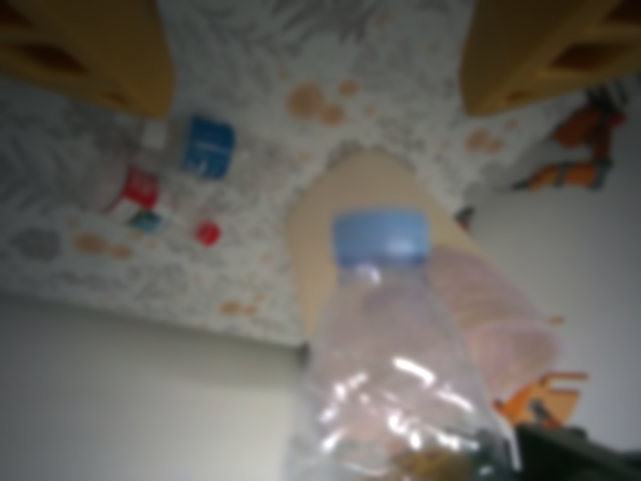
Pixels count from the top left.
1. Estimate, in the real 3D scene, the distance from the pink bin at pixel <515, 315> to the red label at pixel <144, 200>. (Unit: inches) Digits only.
15.3
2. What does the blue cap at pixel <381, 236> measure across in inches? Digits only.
0.7
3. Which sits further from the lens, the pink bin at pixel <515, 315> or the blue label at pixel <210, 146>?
blue label
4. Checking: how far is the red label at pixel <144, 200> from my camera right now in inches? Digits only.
17.0
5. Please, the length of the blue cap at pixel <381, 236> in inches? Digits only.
1.2
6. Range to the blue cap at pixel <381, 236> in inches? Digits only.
4.7
